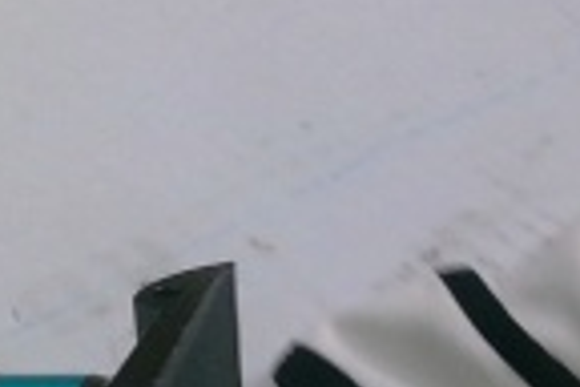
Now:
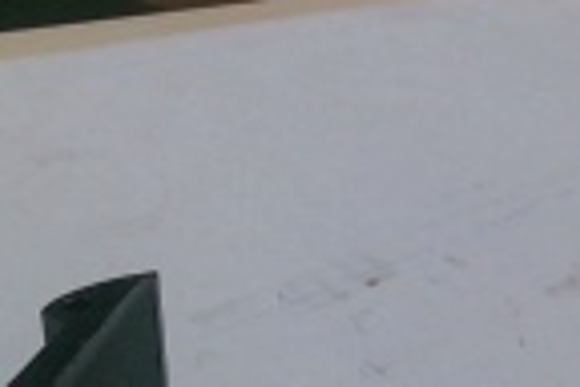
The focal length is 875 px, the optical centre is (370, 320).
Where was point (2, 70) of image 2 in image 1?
out of view
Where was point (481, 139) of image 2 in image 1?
[319, 53]
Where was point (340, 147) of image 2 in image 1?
[132, 69]
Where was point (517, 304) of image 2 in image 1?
[334, 314]
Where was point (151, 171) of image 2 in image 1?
out of view
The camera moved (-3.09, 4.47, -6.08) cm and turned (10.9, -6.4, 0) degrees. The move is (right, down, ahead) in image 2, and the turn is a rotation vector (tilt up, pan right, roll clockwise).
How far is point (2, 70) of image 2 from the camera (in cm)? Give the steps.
Same point in image 1: out of view, so can't triangulate
Depth ~ 36.4 cm
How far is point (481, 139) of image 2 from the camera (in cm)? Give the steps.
Same point in image 1: (319, 53)
Lens distortion: small
With the camera's turn undone = (319, 53) rotated by (-10.9, 6.4, 0) degrees = (417, 227)
Parallax in y = 227 - 139 = 88 px
Pixels from centre = 227 - 320 = -93 px
Depth = (focal length * move down - pixels from centre * move ahead) / parallax = (875 * 4.47 - (-93) * (-6.08)) / 88 = (3911.25 - 565.44) / 88 = 3345.81 / 88 = 38.0 cm
